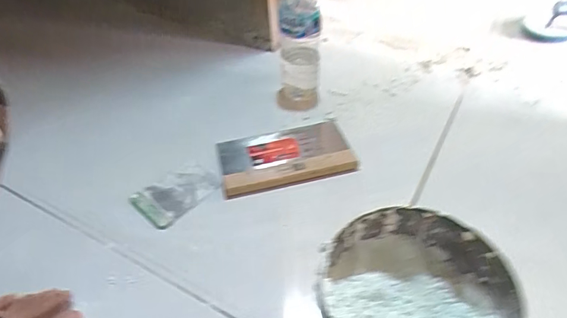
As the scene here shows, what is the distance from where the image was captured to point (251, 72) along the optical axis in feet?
2.684

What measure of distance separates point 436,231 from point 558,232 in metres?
0.252

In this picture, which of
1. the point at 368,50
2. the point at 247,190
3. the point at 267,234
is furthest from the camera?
the point at 368,50

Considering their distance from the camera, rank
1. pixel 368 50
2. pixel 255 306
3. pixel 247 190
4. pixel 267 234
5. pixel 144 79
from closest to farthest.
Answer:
pixel 255 306 < pixel 267 234 < pixel 247 190 < pixel 144 79 < pixel 368 50

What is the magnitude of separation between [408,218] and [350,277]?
7.6 centimetres

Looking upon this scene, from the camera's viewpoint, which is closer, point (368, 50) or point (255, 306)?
point (255, 306)

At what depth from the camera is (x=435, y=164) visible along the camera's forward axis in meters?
0.606

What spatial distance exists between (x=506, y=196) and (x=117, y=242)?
51.7cm

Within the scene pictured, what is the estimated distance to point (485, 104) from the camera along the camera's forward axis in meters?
0.684

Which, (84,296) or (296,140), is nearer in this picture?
(84,296)

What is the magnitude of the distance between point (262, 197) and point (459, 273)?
288 mm

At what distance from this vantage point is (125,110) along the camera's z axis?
733 millimetres

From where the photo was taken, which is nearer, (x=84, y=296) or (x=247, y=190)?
(x=84, y=296)

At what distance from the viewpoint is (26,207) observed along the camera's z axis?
0.606 meters

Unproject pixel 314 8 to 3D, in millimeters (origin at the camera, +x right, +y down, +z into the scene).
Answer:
(45, -219, 603)

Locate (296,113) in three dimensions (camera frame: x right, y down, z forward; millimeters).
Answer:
(22, -79, 720)

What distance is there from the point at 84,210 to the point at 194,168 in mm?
168

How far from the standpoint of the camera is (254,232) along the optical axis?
54.0 cm

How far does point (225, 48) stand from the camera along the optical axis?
31.80 inches

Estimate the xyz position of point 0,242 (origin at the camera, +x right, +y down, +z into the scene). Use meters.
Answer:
(-0.378, 0.112, 0.557)

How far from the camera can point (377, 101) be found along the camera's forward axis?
71.9cm

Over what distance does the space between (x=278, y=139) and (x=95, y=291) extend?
33.5 cm

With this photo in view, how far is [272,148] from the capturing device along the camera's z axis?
0.656m
